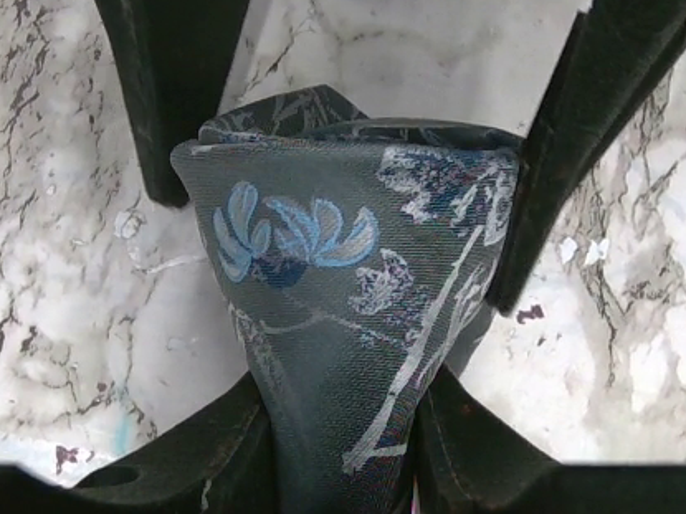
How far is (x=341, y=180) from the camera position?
0.09 metres

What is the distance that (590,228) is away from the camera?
0.21 m

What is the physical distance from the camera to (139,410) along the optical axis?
17.2 centimetres

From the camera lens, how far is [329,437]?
0.317ft

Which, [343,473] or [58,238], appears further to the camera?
[58,238]

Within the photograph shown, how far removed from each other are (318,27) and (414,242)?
0.13 metres

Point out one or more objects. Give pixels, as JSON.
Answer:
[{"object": "blue-grey tie", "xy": [347, 283]}]

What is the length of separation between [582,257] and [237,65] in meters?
0.12

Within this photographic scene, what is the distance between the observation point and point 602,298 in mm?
208

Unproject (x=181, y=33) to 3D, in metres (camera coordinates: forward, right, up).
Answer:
(0.144, -0.035, 0.048)

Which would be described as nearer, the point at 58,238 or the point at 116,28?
the point at 116,28

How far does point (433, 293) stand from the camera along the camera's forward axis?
100 mm

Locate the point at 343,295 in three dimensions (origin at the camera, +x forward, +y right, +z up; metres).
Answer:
(0.095, 0.000, -0.006)

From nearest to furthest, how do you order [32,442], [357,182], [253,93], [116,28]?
[357,182] → [116,28] → [32,442] → [253,93]

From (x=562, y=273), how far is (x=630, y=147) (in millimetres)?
55

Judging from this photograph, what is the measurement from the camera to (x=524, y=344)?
199mm

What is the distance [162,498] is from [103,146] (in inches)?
5.51

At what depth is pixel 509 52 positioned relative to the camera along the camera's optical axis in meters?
0.22
